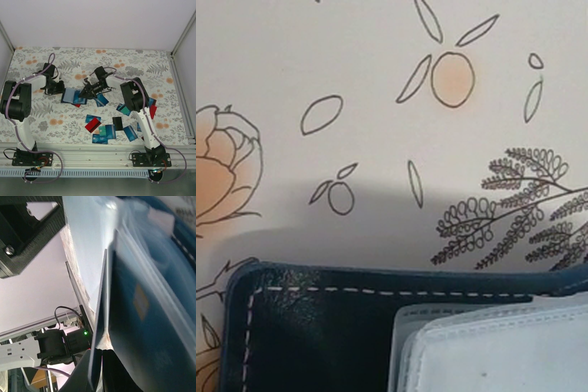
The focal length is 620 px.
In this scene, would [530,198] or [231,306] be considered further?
[530,198]

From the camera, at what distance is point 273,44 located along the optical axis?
91mm

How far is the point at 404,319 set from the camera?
98 mm

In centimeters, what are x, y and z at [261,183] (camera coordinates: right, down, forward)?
(-2.0, -0.2, 9.3)

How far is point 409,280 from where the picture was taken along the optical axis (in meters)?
0.106

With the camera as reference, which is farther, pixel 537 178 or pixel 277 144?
pixel 537 178

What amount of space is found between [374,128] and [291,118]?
15 mm

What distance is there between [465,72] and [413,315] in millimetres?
42

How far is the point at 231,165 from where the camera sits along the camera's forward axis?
8.9 cm

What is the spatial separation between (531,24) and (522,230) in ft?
0.122

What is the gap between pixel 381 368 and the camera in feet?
0.338

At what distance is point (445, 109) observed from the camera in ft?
0.361

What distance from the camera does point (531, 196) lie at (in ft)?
0.409

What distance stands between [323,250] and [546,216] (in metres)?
0.048

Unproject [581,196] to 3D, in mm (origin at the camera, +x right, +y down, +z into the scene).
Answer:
(36, 0, 132)

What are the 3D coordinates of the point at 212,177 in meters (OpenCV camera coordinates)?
(-0.026, -0.003, 0.088)

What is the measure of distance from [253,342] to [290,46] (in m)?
0.045

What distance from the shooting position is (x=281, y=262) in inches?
3.81

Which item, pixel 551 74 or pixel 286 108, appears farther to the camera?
pixel 551 74

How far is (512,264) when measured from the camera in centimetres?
12.5
